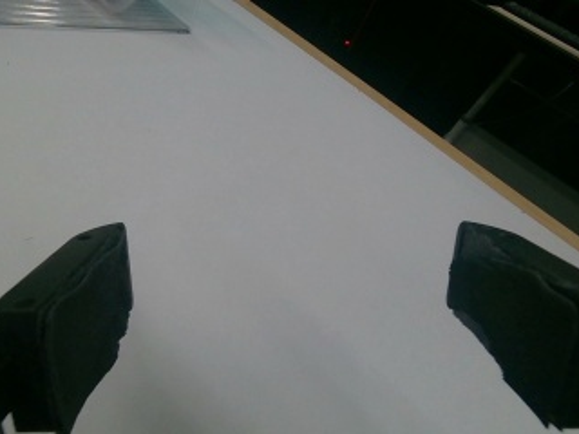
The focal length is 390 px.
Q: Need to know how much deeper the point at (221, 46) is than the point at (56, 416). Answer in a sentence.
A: From the camera, the point at (221, 46) is more distant than the point at (56, 416) by 30.4 cm.
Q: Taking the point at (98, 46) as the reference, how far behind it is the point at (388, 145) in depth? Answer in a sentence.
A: The point at (388, 145) is more remote from the camera than the point at (98, 46) by 8.8 cm.
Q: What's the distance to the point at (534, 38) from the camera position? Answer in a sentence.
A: The scene depth at the point at (534, 38) is 92.1 cm.
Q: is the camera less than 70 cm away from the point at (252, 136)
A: Yep
